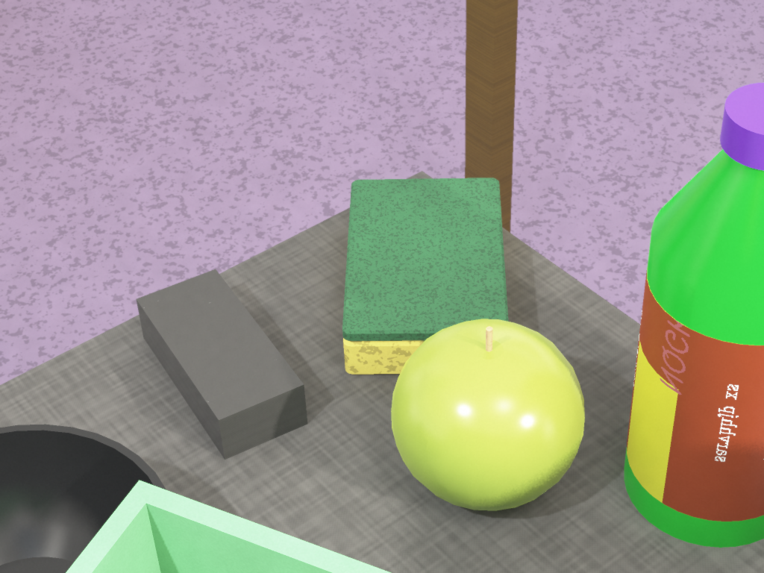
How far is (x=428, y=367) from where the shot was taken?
526mm

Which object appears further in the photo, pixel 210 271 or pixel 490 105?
pixel 490 105

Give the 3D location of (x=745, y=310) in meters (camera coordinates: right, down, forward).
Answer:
(0.116, 0.007, 0.460)

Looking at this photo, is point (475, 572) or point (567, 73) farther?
point (567, 73)

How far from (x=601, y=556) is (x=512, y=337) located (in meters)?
0.088

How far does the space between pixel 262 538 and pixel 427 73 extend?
1890 millimetres

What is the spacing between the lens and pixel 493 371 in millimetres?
517

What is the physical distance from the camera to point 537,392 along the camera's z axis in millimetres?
515

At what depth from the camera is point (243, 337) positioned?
0.599 m

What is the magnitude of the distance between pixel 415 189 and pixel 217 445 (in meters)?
0.161

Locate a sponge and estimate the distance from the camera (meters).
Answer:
[418, 265], 0.625 meters

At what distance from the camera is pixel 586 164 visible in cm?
204.5

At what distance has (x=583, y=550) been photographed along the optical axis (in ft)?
1.764

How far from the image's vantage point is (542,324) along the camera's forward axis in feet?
2.075

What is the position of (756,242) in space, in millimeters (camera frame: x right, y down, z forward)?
(118, -14, 454)

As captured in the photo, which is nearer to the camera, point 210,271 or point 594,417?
point 594,417

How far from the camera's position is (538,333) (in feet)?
1.785

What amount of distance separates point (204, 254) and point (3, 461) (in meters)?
1.395
